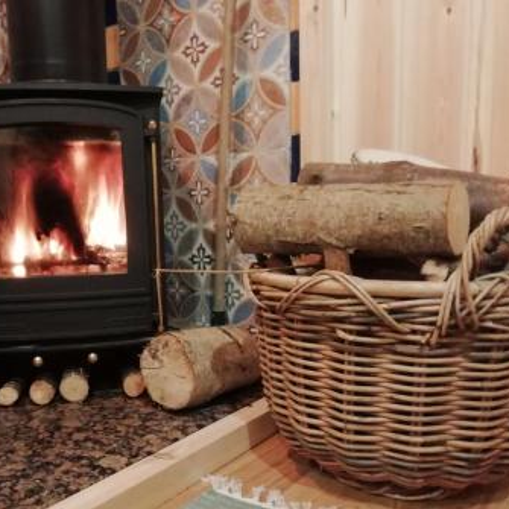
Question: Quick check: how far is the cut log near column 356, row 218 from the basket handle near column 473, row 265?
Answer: About 0.18 m.

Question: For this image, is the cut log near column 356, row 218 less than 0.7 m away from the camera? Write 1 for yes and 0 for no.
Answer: 0

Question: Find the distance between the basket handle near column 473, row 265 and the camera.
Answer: Depth: 1.18 m.

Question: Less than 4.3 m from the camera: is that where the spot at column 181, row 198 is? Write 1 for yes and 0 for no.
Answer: 1

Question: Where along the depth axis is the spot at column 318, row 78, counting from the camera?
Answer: Somewhere near 1.78 m.

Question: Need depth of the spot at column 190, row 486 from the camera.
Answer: About 1.40 m.

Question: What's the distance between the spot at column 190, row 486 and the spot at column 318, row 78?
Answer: 0.83 m

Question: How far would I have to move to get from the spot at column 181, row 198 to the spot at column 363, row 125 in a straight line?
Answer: It comes to 0.49 m.

